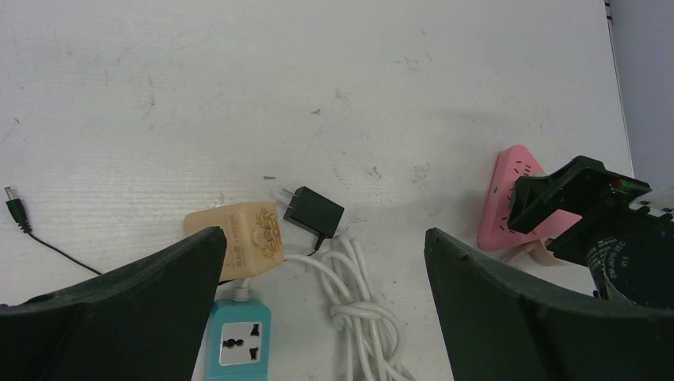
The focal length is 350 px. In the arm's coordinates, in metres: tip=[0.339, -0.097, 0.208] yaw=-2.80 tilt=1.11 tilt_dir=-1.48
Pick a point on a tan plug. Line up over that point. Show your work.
Tan plug: pixel (246, 220)
Where the gripper would land: (256, 240)
Error right in the image ≈ -0.008 m
Error up in the image ≈ 0.014 m
Image right, in the arm's axes = (cos(yaw), sin(yaw)) = (cos(-2.80), sin(-2.80)) = (-0.942, -0.335)
Image up, in the arm's axes = (-sin(yaw), cos(yaw)) = (0.335, -0.942)
Move = error right · image right + error up · image up = -0.008 · (-0.942, -0.335) + 0.014 · (0.335, -0.942) = (0.012, -0.011) m
New position = tip + move = (0.339, -0.097) + (0.012, -0.011) = (0.351, -0.108) m
Distance to move = √(0.012² + (-0.011)²) = 0.016 m
Already lined up (within 0.02 m)? 0.016 < 0.02, so yes
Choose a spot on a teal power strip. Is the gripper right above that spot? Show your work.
Teal power strip: pixel (239, 325)
Where the gripper would land: (256, 240)
Error right in the image ≈ 0.001 m
Error up in the image ≈ -0.070 m
Image right, in the arm's axes = (cos(yaw), sin(yaw)) = (cos(-2.80), sin(-2.80)) = (-0.942, -0.335)
Image up, in the arm's axes = (-sin(yaw), cos(yaw)) = (0.335, -0.942)
Move = error right · image right + error up · image up = 0.001 · (-0.942, -0.335) + (-0.070) · (0.335, -0.942) = (-0.024, 0.066) m
New position = tip + move = (0.339, -0.097) + (-0.024, 0.066) = (0.315, -0.031) m
Distance to move = √((-0.024)² + 0.066²) = 0.070 m
Lined up (within 0.02 m)? 0.070 ≥ 0.02, so no
